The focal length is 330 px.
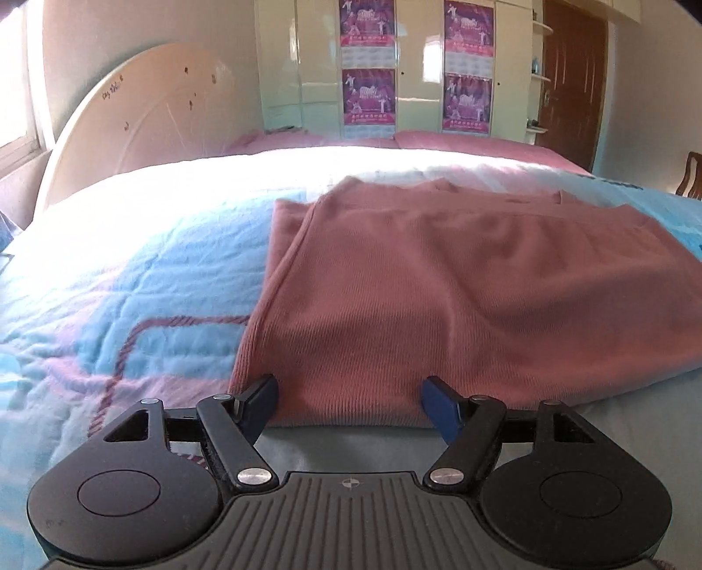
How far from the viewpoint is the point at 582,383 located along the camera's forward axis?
5.64 inches

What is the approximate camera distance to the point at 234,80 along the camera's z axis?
1472mm

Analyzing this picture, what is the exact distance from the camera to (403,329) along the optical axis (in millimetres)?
169

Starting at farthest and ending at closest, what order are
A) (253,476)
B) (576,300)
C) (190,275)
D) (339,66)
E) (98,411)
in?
(339,66) > (190,275) > (576,300) > (98,411) > (253,476)

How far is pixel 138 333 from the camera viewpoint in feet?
0.596

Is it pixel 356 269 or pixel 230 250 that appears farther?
pixel 230 250

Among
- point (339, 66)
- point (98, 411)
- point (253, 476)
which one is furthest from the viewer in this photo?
point (339, 66)

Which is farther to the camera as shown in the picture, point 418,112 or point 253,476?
point 418,112

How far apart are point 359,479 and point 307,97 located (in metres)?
2.652

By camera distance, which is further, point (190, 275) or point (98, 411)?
point (190, 275)

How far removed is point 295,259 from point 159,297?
0.108 meters

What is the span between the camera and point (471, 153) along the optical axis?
1.352m

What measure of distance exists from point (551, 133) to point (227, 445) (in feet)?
12.393

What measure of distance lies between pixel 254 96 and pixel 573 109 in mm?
3147

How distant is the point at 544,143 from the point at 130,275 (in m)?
3.695

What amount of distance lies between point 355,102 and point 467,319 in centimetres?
253.1

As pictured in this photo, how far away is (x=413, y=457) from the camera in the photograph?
0.132m

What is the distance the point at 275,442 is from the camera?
137mm

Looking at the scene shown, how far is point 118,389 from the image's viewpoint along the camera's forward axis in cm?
14.8

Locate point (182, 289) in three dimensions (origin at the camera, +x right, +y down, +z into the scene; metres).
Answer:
(-0.127, -0.011, 0.216)

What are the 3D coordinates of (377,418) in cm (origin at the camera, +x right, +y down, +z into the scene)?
(1.1, 5.3, 14.2)

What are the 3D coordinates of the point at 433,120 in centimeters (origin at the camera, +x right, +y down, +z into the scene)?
(63.1, -146.0, 225.0)

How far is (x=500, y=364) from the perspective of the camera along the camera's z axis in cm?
15.5
